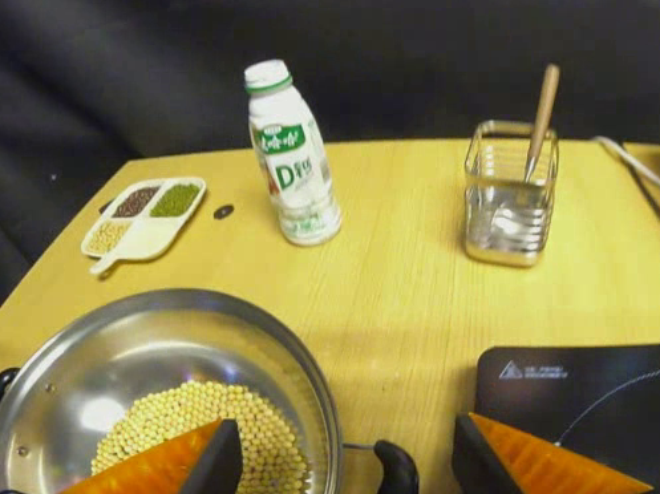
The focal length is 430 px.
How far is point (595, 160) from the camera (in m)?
0.467
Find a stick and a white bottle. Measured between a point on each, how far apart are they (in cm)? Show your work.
Stick: at (545, 113), depth ≈ 35.8 cm
White bottle: at (292, 152), depth ≈ 37.5 cm
Offset across the image ≈ 24.1 cm
Depth offset = 37.5 - 35.8 = 1.7 cm
Total distance = √(offset across the image² + depth offset²) = √(24.1² + 1.7²) = 24.2 cm
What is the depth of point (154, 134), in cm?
71.8
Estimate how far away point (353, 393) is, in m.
0.311
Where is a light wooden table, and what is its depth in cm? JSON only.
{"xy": [407, 283], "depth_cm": 38.5}
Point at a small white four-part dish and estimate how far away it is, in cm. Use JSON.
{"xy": [145, 217], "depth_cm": 52.6}
